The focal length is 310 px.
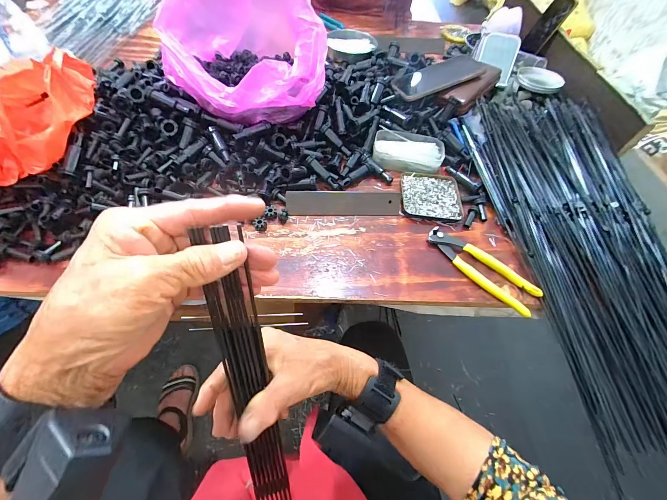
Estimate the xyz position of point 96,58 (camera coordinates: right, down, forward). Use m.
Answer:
(-0.507, -0.410, 0.654)

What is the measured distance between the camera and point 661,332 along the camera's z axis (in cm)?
37.3

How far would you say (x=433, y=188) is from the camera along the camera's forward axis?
20.17 inches

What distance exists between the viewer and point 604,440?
921 mm

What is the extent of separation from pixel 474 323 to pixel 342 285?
31.54 inches

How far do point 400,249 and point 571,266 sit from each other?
239 millimetres

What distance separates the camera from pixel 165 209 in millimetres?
187

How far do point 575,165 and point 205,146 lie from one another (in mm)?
582

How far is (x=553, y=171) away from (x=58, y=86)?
0.729 metres

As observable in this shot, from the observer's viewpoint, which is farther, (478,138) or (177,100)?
(478,138)

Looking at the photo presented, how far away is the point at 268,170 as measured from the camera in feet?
1.651

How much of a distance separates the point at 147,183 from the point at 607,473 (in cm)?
149.9

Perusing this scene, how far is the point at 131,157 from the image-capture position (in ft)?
1.482

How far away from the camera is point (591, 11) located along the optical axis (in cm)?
182.3

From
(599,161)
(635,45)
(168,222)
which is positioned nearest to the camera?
(168,222)

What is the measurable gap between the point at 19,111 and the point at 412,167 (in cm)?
58.7

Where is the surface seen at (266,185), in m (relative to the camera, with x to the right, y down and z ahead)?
(-0.103, -0.100, 0.474)

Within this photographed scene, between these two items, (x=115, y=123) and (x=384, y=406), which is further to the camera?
(x=115, y=123)

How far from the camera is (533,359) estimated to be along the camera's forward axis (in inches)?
35.50

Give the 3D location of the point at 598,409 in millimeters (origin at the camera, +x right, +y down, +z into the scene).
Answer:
(765, 460, 883)

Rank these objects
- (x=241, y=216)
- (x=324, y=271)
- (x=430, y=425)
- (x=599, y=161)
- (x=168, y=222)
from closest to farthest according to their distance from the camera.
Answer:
(x=168, y=222) → (x=241, y=216) → (x=430, y=425) → (x=324, y=271) → (x=599, y=161)

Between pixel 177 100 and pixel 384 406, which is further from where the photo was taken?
pixel 177 100

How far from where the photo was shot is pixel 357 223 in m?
0.471
